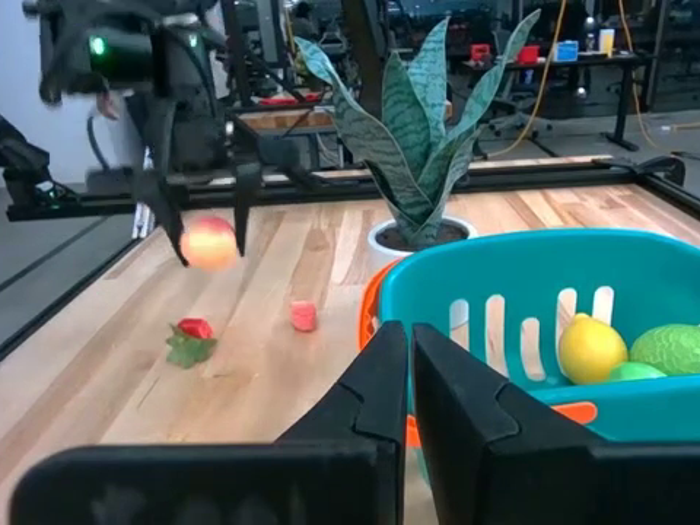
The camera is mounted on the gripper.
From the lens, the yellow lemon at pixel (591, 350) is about 11.0 in away.
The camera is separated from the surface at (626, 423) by 7.6 in.
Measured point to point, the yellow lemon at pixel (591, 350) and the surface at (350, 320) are 8.7 in apart.
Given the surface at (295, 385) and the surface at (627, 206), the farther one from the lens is the surface at (627, 206).
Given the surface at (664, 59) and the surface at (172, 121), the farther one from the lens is the surface at (664, 59).
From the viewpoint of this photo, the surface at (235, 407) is 13.8 in away.
